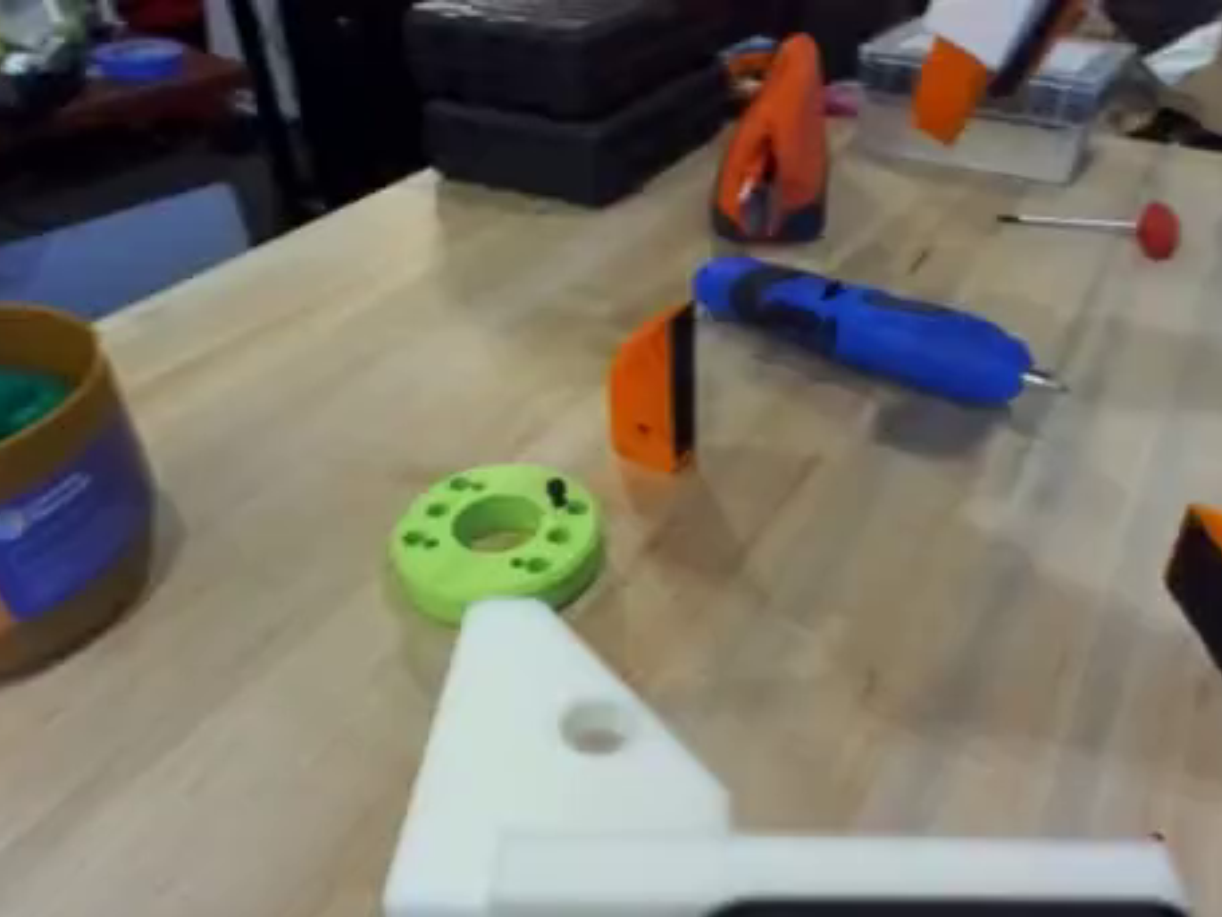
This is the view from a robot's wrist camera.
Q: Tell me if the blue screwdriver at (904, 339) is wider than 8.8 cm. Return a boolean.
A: False
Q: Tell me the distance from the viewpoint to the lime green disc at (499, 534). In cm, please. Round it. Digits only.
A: 44
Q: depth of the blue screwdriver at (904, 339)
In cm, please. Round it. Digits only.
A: 52
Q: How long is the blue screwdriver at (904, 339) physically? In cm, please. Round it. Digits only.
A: 22
